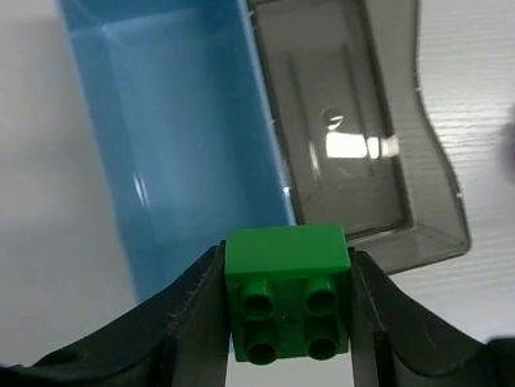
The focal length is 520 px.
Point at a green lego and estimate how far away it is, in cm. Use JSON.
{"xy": [287, 273], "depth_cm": 12.7}
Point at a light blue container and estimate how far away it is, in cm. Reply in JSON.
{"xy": [159, 29], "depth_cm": 27.2}
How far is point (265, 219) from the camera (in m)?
0.28
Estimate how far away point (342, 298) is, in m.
0.13
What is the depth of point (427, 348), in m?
0.07
